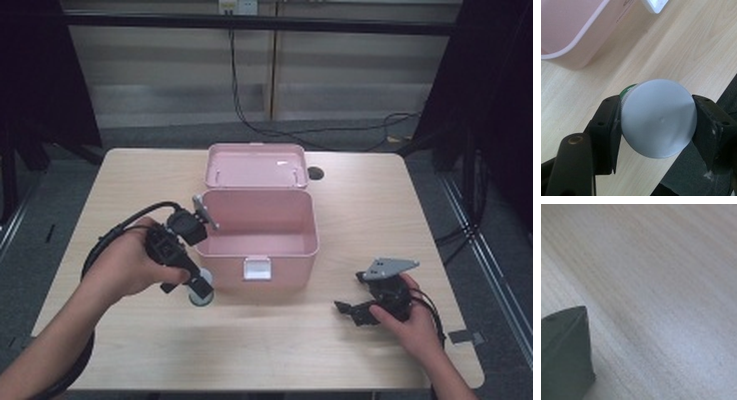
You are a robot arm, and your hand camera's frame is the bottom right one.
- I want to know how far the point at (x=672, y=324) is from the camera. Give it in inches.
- Somewhere near 4.5 inches.
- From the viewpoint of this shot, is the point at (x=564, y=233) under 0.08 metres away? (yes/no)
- No
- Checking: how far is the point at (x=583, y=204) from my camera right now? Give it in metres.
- Looks like 0.145 metres.
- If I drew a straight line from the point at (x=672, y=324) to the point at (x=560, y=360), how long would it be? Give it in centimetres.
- 4.5 centimetres
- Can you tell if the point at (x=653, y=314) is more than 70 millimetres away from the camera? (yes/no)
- Yes
